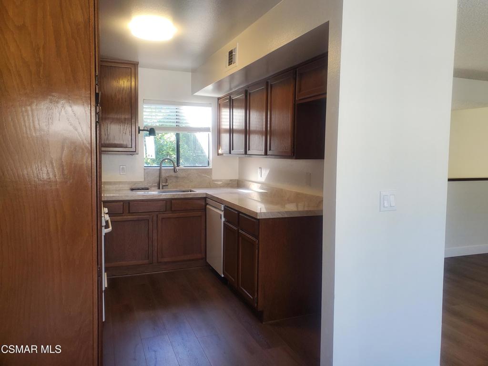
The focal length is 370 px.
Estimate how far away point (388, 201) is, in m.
2.08
